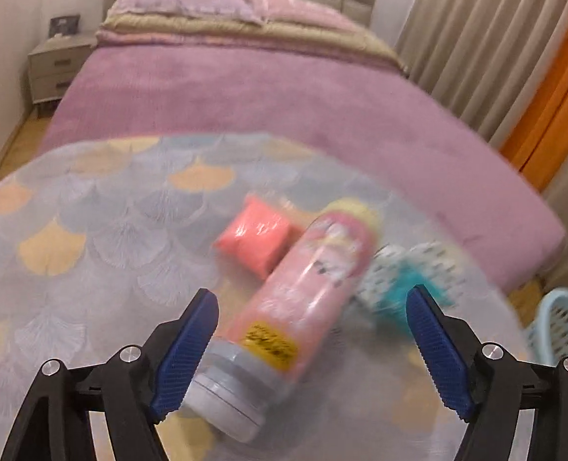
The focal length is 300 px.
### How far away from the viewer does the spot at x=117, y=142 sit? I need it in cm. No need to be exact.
27 centimetres

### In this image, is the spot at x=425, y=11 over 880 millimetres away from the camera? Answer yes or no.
Yes

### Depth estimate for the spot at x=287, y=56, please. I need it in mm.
1258 millimetres

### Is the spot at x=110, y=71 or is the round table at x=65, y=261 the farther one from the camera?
The spot at x=110, y=71

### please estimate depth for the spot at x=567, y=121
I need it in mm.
1078 millimetres

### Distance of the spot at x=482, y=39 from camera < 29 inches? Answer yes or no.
No

